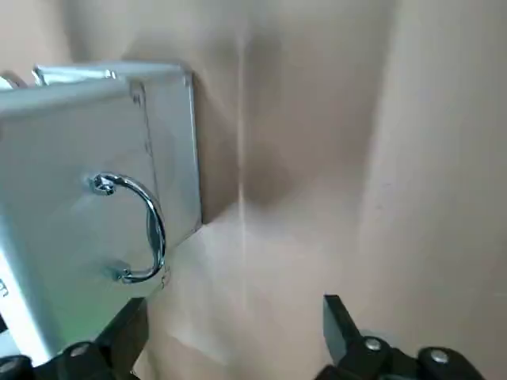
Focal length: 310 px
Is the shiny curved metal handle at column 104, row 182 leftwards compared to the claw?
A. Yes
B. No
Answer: A
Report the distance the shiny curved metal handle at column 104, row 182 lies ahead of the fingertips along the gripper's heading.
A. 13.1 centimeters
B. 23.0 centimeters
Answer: A
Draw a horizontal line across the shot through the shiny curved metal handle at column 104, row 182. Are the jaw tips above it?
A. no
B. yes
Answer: A
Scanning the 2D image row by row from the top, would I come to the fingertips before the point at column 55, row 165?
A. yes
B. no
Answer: B
